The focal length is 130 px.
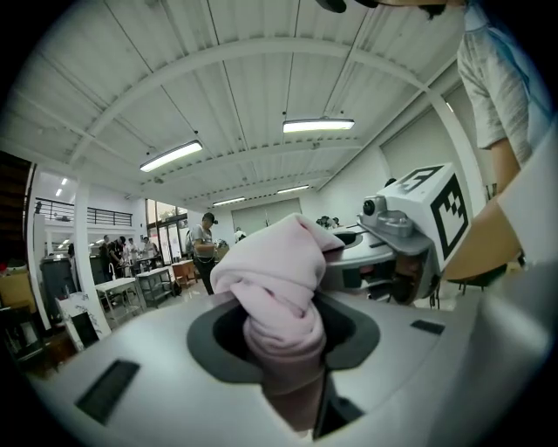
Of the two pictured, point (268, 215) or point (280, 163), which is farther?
point (268, 215)

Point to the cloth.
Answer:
[277,284]

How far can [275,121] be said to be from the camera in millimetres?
1860

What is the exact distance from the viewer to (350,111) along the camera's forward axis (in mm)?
1721

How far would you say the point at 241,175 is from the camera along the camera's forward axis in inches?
142.02

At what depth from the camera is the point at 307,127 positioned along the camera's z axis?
5.501 feet

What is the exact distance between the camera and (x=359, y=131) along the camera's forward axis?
2.314m

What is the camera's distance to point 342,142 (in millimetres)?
2601

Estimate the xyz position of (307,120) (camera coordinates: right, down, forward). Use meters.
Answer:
(0.408, -1.463, 1.576)

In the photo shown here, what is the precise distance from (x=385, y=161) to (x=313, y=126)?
2107mm

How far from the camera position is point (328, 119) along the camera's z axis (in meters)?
1.590

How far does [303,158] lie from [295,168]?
588mm

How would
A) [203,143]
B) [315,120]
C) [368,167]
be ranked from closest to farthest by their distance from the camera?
1. [315,120]
2. [203,143]
3. [368,167]

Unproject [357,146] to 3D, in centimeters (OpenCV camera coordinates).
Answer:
(187.5, -183.1, 262.0)

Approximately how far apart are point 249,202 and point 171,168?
2860mm

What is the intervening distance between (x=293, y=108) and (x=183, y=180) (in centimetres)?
300.5

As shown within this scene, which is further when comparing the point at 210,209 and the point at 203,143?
the point at 210,209

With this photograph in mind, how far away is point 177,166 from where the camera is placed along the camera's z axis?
2270 millimetres
